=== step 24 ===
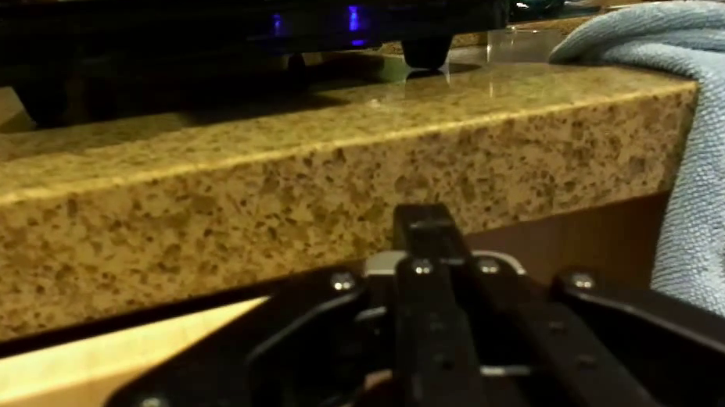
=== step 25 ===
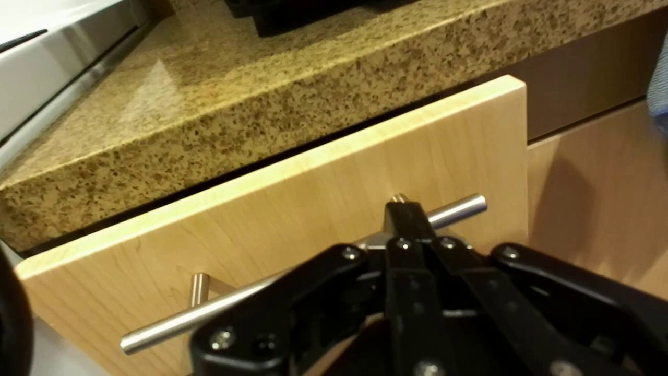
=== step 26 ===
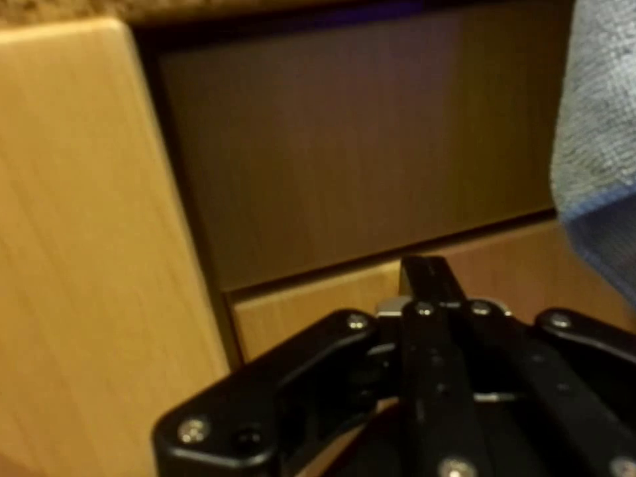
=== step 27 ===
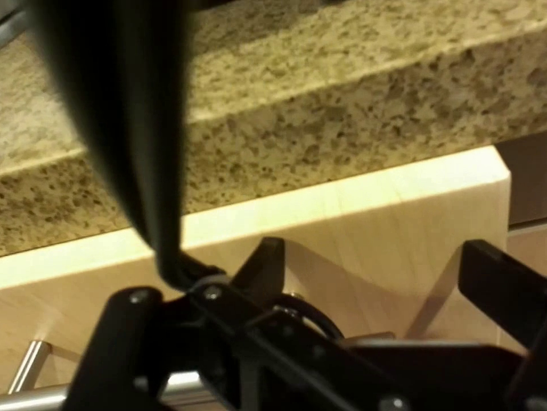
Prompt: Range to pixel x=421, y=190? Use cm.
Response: 14

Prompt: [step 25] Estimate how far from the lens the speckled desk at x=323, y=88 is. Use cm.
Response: 21

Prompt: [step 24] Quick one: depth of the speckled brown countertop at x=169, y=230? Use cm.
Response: 16

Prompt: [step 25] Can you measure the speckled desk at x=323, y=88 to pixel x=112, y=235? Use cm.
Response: 14

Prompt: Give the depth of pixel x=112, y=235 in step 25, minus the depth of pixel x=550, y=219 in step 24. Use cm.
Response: -4

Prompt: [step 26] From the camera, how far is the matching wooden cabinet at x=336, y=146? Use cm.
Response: 16

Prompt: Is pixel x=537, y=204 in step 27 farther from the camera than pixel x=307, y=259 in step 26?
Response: Yep.

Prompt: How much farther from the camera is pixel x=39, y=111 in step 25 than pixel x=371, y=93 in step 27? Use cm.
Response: 17

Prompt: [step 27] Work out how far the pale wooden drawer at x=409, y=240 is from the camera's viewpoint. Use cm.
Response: 15

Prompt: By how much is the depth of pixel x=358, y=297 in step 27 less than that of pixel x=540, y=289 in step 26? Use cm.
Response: 3

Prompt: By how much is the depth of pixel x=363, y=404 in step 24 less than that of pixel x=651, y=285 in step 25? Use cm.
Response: 39

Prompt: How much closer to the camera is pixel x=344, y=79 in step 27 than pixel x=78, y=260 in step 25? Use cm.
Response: 7

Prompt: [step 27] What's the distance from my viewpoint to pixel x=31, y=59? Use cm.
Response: 27

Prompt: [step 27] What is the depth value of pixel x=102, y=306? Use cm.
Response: 18

